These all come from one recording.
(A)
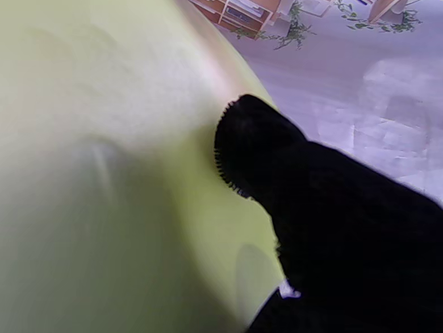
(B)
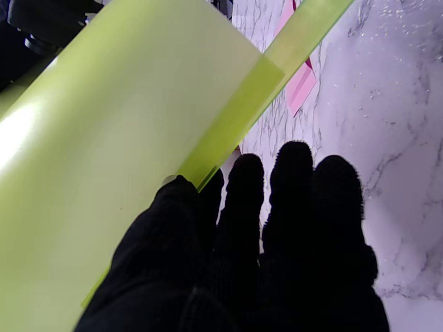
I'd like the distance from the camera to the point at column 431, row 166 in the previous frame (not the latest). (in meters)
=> 0.795 metres
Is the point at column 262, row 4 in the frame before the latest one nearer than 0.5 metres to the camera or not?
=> no
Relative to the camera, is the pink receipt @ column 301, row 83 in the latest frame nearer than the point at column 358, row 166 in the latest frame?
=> no
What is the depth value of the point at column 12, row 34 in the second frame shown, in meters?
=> 0.181 metres
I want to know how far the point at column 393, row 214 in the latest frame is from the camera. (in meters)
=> 0.207 metres
